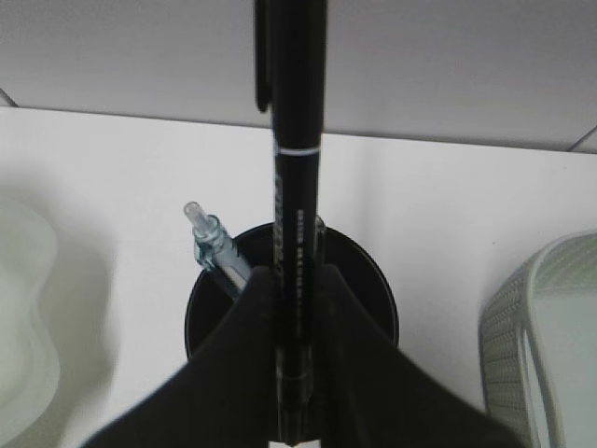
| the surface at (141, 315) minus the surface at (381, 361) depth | 192 millimeters |
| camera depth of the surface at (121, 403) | 252 millimeters |
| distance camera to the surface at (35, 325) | 249 millimeters |
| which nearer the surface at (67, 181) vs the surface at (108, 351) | The surface at (108, 351) |
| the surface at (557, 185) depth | 314 millimeters |
